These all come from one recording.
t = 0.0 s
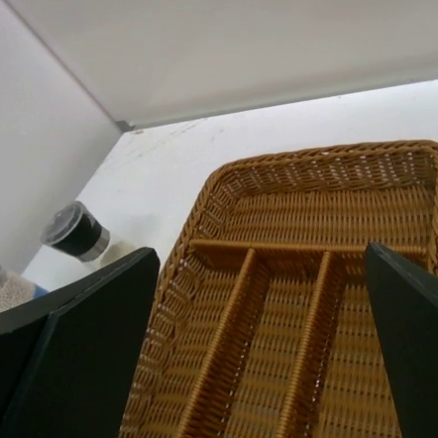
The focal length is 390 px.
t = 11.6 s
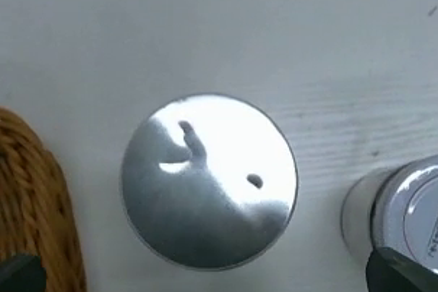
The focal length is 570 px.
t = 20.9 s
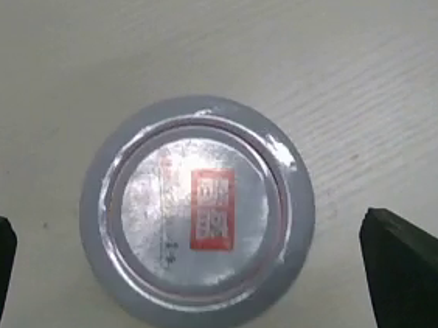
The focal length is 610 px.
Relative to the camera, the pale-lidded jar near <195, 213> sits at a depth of 155 millimetres.
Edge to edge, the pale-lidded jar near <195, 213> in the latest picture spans 60 millimetres.
